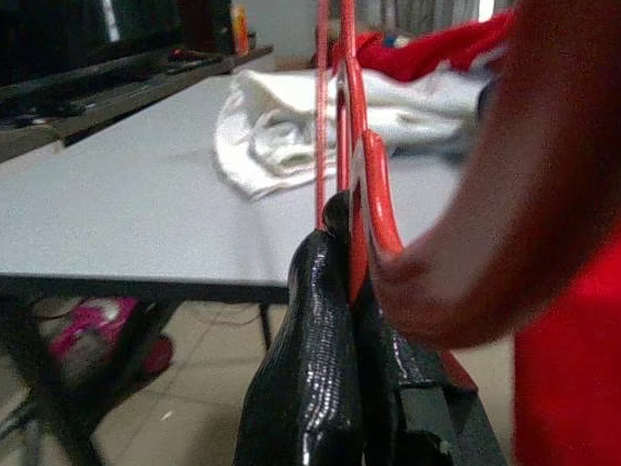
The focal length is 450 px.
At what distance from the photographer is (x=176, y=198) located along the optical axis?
374 millimetres

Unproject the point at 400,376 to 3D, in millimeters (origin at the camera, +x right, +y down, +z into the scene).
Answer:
(12, 19, 60)

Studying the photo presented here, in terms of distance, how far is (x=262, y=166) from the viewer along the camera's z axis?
0.387 m

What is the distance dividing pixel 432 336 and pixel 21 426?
1234 millimetres

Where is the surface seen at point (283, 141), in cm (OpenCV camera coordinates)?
(-2.3, -8.0, 39.9)

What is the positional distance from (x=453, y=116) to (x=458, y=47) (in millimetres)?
62

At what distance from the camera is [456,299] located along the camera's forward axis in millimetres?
54

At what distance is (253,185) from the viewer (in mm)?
365

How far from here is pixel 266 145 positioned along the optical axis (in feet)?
1.332

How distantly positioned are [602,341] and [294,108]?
0.926 ft

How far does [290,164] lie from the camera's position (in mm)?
378

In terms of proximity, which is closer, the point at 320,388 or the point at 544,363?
the point at 320,388

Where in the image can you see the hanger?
(346, 100)

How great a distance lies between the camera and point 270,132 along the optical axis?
0.413 metres

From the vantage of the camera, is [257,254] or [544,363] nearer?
[544,363]

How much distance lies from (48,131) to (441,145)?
102.7 cm

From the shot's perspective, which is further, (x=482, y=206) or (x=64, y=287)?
(x=64, y=287)

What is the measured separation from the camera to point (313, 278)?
0.249ft
